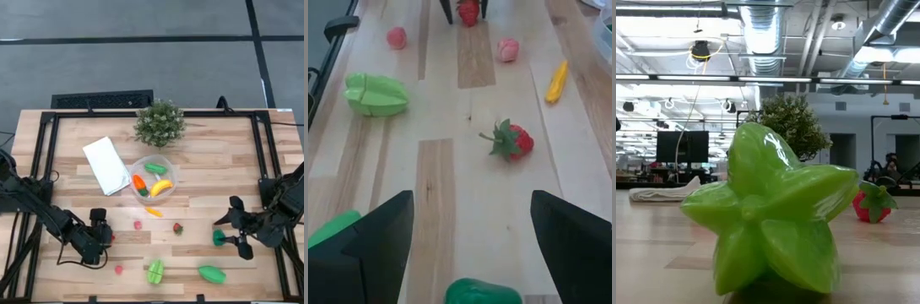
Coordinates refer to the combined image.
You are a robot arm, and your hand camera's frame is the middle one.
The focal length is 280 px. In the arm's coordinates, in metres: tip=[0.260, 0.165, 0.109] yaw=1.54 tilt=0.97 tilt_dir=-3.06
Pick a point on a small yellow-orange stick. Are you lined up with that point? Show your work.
Small yellow-orange stick: at (557, 82)
Spot straight below the gripper: (485, 271)
Offset right in the image ≈ 0.094 m
Offset up in the image ≈ 0.192 m
Image right, in the arm's axes = (cos(yaw), sin(yaw)) = (cos(1.54), sin(1.54)) = (0.031, 1.000)
Image up, in the arm's axes = (-sin(yaw), cos(yaw)) = (-1.000, 0.031)
Move = offset right * image right + offset up * image up = 0.094 * (0.031, 1.000) + 0.192 * (-1.000, 0.031) = (-0.189, 0.100) m
Goal = tip + move = (0.260, 0.165) + (-0.189, 0.100) = (0.071, 0.265) m
Length of the move = sqrt((-0.189)^2 + 0.100^2) = 0.214 m
Lined up (within 0.02 m)? 0.214 >= 0.02, so no
